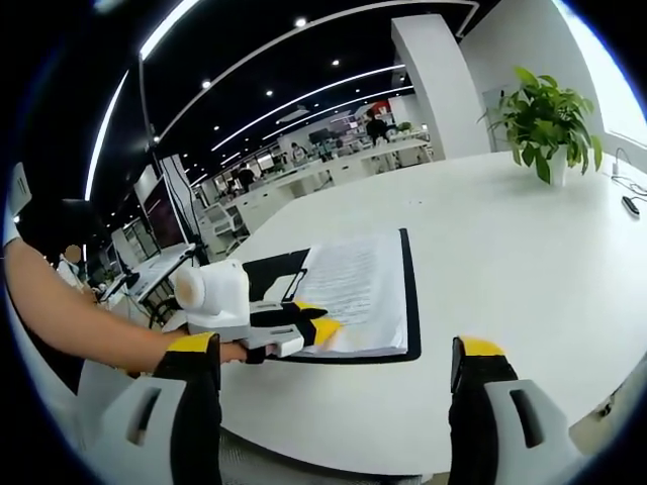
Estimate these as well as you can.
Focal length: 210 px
Where along the depth axis is the surface at (433,384), counting from the camera? In centimetres, please.
16 centimeters
closer to camera: the surface at (193,304) or the surface at (249,133)?
the surface at (193,304)
Taking depth into account, what's the distance between the surface at (402,204) and the surface at (433,384)? In centimetres, please.
52 centimeters
What distance is the surface at (212,195) from the camera at? In centimetres, please.
523 centimeters
Which of the surface at (480,163) and the surface at (402,204) is at the front, depth-wise?
the surface at (402,204)
What distance separates the surface at (250,180) from the camera? In centimetres, please.
474 centimeters
